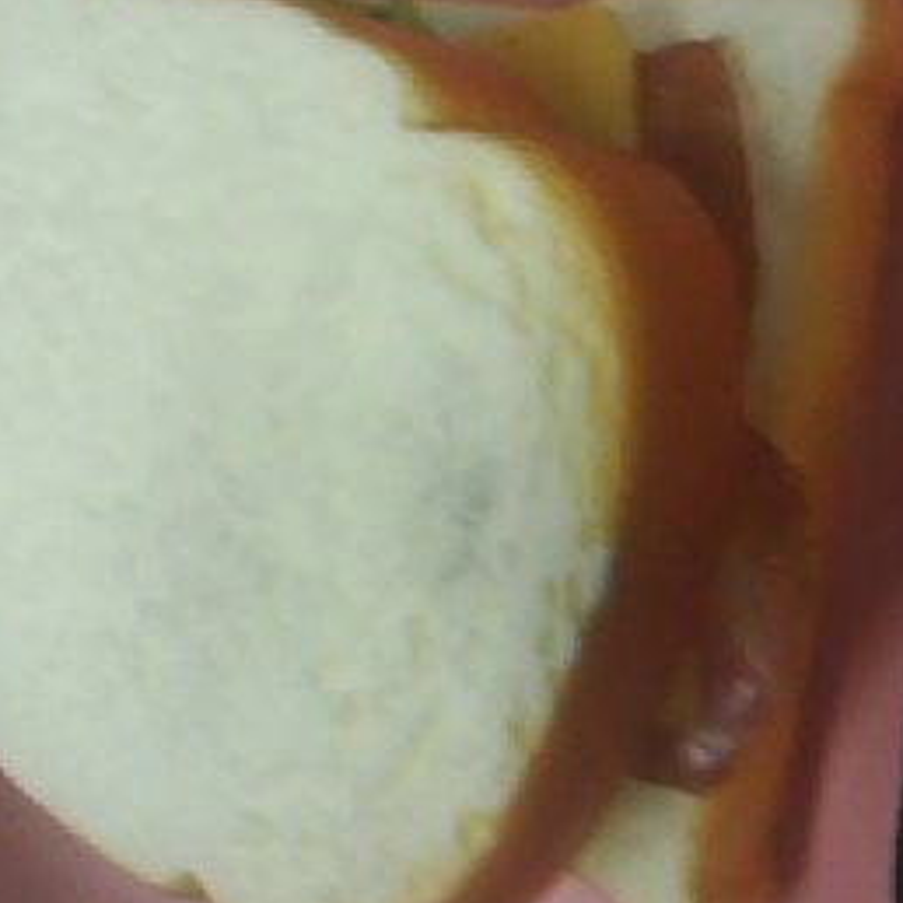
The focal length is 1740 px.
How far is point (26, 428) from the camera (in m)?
0.21
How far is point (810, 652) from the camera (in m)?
0.19
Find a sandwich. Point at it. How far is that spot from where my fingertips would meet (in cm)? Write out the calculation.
Where the fingertips would meet: pixel (360, 804), depth ≈ 12.0 cm
Sandwich: pixel (253, 516), depth ≈ 19.1 cm
Forward = object depth − fingertip depth = 19.1 − 12.0 = 7.1 cm
Right of the fingertips ≈ -1.2 cm
Down from the fingertips ≈ -1.3 cm
Distance = √(forward² + right² + down²) = √(7.1² + (-1.2)² + (-1.3)²) = 7.3 cm
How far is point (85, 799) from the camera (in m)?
0.21
